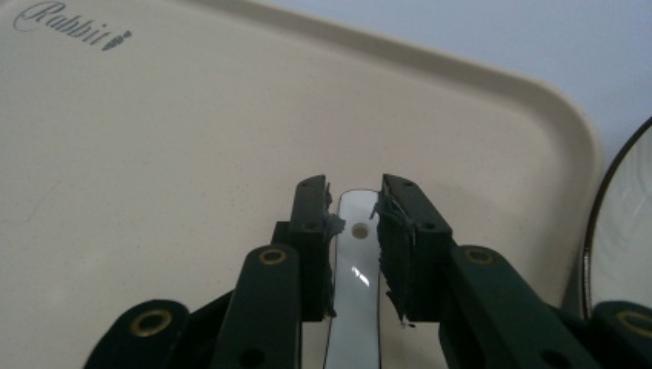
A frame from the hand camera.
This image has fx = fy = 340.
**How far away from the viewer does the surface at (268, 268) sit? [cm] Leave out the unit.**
6.7

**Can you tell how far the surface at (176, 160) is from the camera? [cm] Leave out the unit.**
15.8

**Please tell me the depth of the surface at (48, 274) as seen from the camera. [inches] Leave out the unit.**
5.7

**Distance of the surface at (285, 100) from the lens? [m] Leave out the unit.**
0.163

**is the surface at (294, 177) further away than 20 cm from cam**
no

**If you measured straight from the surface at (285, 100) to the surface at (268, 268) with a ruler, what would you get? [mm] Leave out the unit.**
112

